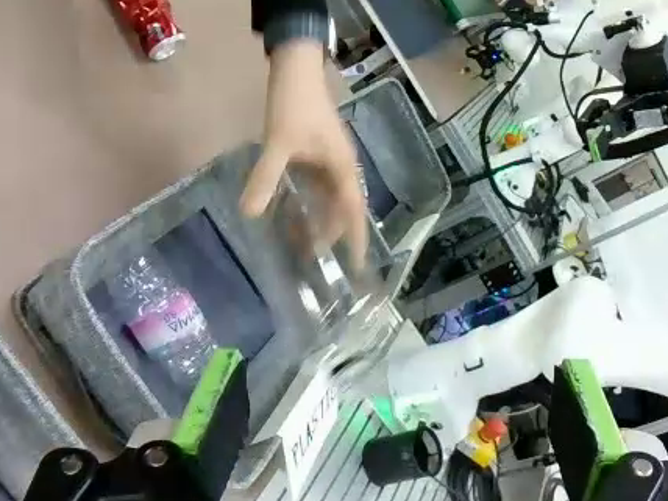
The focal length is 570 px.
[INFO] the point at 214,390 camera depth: 12 cm
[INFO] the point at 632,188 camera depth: 228 cm
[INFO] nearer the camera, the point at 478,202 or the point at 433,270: The point at 478,202
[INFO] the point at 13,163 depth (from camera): 45 cm
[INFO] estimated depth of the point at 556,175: 215 cm
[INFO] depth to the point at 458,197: 191 cm
